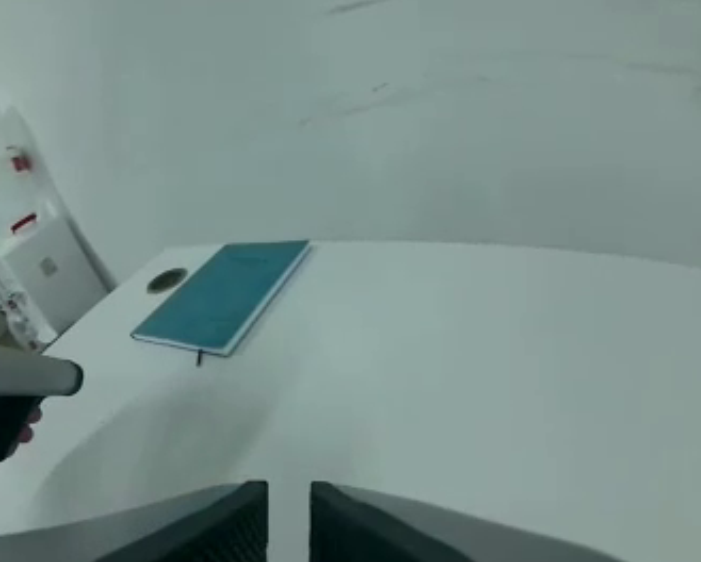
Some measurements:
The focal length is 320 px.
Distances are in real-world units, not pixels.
Estimate the distance that separates the spot at column 107, row 169 and the spot at column 465, row 369.
40.6 inches
Give an estimate of the distance between the spot at column 312, row 286 and the spot at column 258, row 73.
17.3 inches
What's the front-to-back distance from the spot at column 465, row 369 to the spot at column 307, row 28, relative to the camera?
8.9 inches
How far from the camera would you say the spot at column 282, row 397 is?
9.3 inches
whats closer to the camera the spot at column 312, row 286 or the spot at column 258, row 73
the spot at column 312, row 286
Need the farther of the spot at column 237, row 377 and the spot at column 107, row 169 from the camera.
the spot at column 107, row 169
How far would I have to move to get from the spot at column 237, row 377 to the spot at column 307, row 28 in a straight line?
21.5 inches
